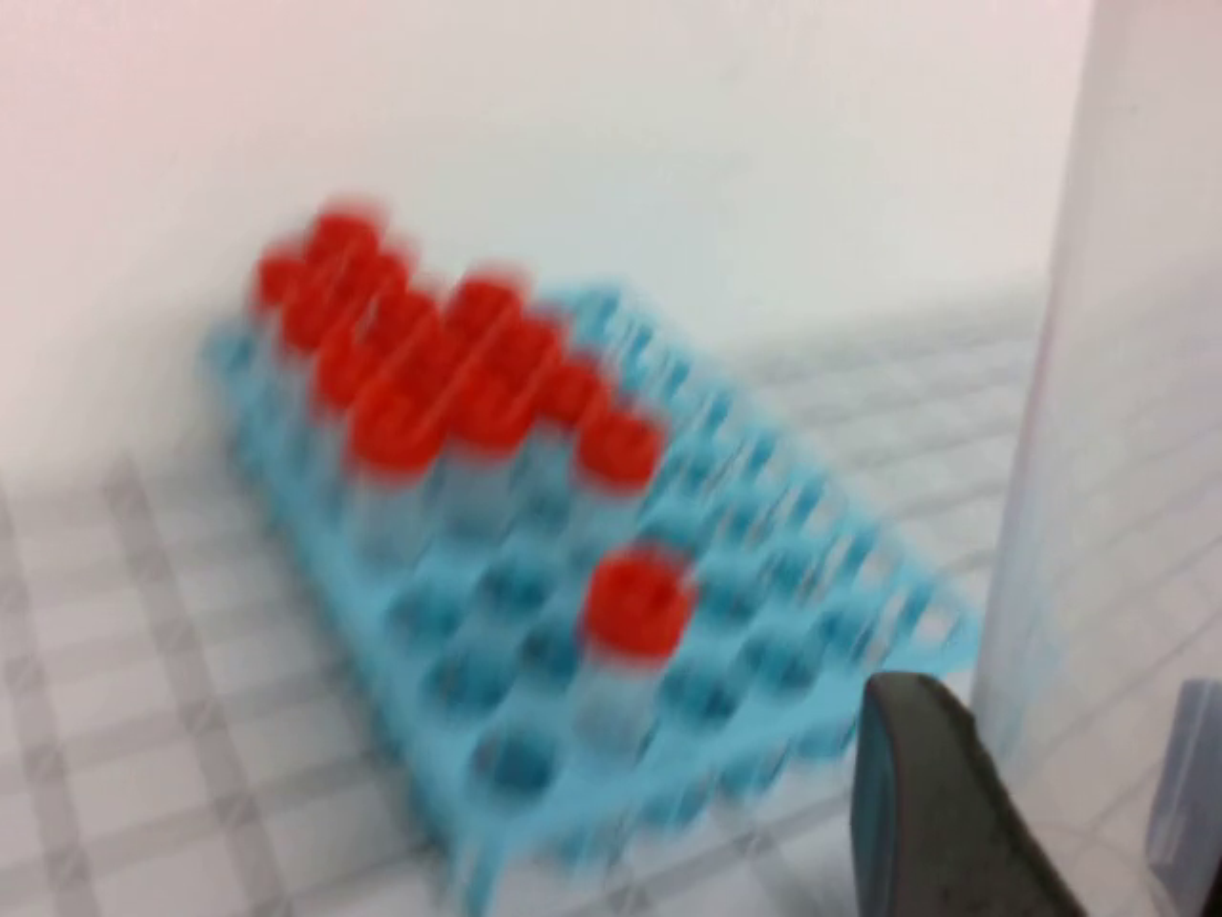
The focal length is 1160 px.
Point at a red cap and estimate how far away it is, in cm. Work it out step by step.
Location: (638, 600)
Edges: (623, 658), (654, 552)
Span in the image = sqrt((654 - 623)^2 + (658 - 552)^2) = 110 px
Actual span: about 3.1 cm
Distance = focal length * actual span / span in the image = 1160 * 3.1 / 110 = 32.7 cm
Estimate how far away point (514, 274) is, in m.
0.535
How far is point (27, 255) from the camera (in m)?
0.417
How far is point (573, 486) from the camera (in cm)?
36.8
